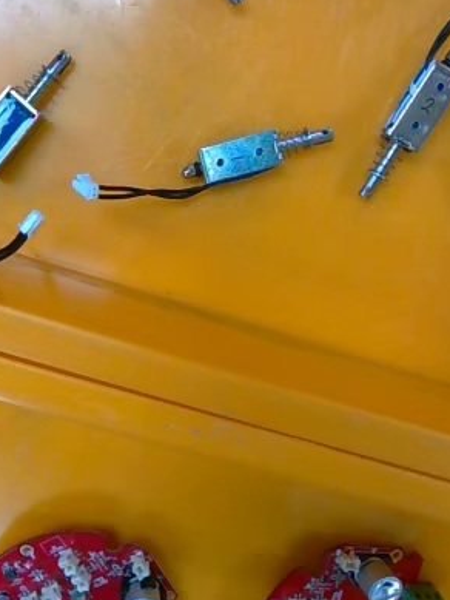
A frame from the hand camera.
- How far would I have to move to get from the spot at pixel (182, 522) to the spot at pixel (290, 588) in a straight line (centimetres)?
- About 6 cm, straight-line.
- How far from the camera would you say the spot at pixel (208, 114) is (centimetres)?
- Depth: 24 cm.
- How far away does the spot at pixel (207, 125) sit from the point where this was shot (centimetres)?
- Looks like 24 cm.
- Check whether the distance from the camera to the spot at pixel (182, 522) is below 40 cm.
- yes
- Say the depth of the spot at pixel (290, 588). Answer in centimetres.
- The spot at pixel (290, 588) sits about 27 cm away.
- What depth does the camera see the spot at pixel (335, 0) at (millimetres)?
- The spot at pixel (335, 0) sits about 236 mm away.
